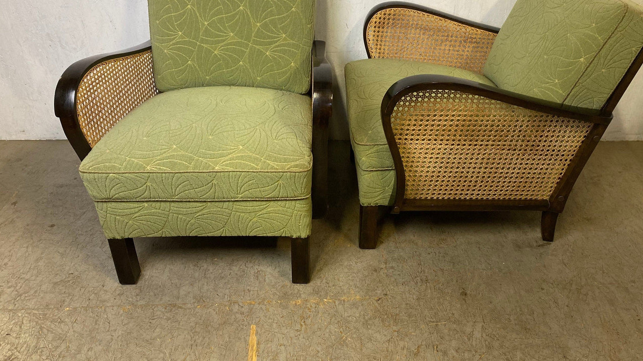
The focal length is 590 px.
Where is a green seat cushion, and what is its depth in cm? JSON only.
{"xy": [206, 147], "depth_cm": 136.1}
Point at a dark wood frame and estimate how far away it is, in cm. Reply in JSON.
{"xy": [504, 96], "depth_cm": 136.0}
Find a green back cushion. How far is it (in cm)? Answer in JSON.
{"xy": [567, 39], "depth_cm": 142.3}
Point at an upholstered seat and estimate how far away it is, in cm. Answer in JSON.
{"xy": [208, 110], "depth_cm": 150.9}
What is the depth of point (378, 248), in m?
1.62
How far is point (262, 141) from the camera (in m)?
1.39
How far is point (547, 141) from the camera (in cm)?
147.5
